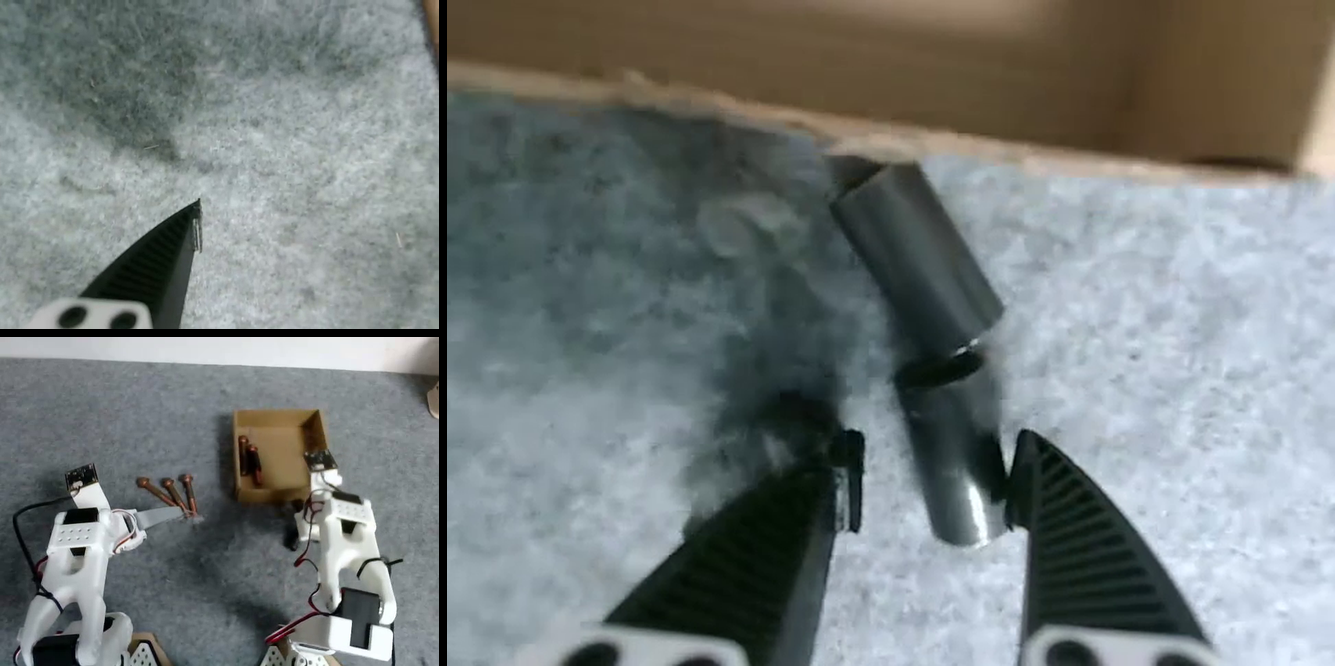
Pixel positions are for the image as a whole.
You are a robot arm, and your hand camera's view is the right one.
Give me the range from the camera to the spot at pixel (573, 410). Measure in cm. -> ~12.6 centimetres.
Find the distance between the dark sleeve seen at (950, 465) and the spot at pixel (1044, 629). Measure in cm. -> ~4.4 centimetres.
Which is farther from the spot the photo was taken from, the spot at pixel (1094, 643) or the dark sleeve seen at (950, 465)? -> The dark sleeve seen at (950, 465).
